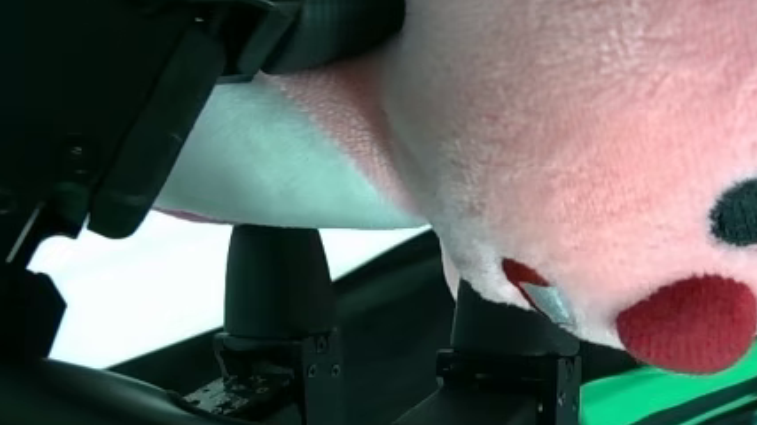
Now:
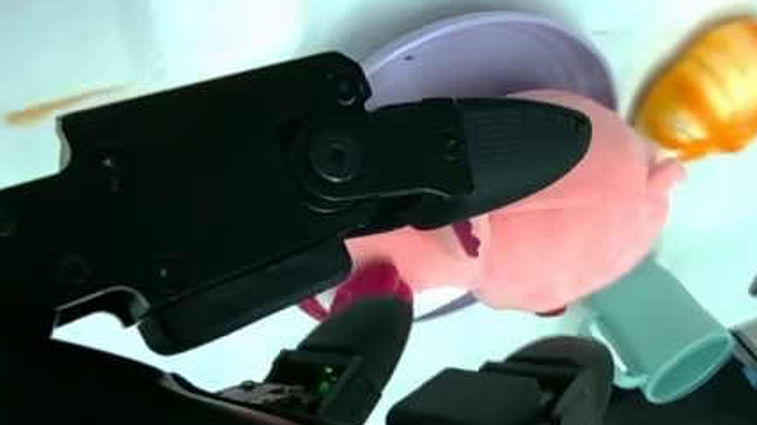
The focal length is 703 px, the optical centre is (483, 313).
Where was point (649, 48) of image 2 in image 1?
out of view
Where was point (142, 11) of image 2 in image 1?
out of view
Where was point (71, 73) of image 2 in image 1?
out of view
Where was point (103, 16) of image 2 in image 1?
out of view
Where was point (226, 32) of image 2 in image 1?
out of view
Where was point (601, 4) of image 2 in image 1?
out of view
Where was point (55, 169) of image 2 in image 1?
out of view
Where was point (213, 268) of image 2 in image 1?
on the gripper
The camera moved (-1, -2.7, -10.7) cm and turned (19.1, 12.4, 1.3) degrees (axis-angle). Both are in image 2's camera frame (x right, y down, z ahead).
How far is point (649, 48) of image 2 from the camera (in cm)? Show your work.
In image 1: out of view, so can't triangulate
Depth: about 39.5 cm
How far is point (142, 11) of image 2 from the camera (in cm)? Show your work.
In image 1: out of view, so can't triangulate
Depth: about 24.8 cm
